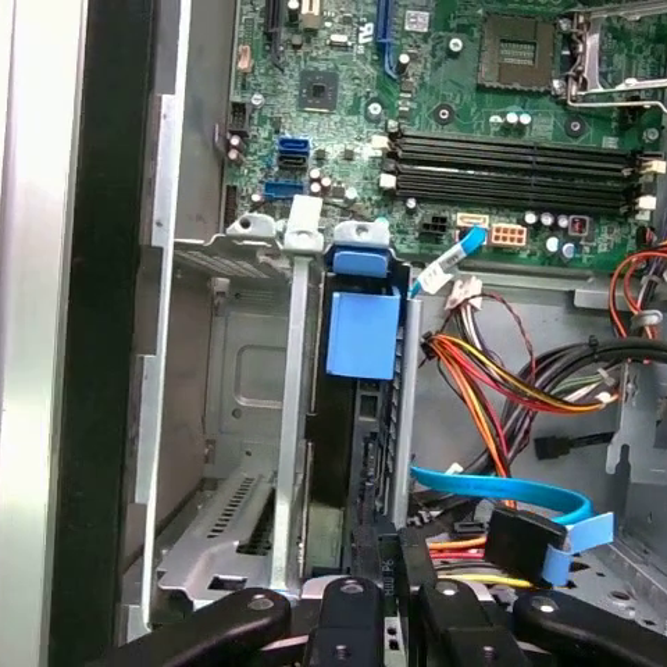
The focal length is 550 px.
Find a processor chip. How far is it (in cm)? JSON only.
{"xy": [516, 61], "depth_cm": 30.8}
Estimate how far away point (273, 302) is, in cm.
32.6
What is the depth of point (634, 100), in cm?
30.2
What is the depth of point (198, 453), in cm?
30.4
